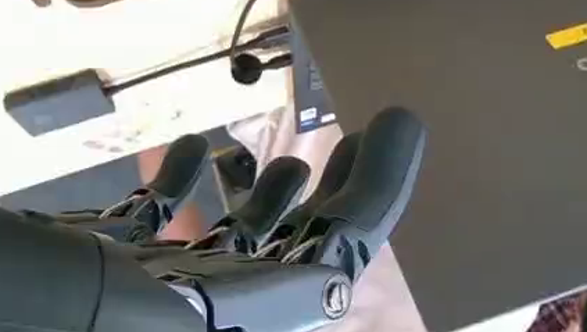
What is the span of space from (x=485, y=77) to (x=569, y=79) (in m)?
0.049

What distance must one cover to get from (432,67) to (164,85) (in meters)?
0.238

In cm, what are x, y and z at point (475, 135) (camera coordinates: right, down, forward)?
(10.4, -1.8, 34.4)

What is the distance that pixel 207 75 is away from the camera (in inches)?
20.30

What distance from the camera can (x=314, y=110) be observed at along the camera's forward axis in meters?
0.634

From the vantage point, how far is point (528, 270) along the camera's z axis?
0.301 m

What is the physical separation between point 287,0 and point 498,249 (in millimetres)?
231

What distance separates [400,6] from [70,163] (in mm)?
355

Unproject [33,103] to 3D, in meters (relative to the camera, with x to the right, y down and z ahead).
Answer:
(-0.195, -0.047, 0.446)

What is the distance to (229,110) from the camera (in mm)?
604

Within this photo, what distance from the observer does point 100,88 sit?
1.517ft

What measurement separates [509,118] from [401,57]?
0.078 m

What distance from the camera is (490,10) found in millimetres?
392

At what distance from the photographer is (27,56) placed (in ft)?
1.332

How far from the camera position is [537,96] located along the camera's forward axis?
35.2cm

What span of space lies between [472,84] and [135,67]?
0.257 meters

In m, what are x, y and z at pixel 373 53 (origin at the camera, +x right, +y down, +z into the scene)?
(0.052, -0.074, 0.387)

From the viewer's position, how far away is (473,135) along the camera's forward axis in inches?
13.56
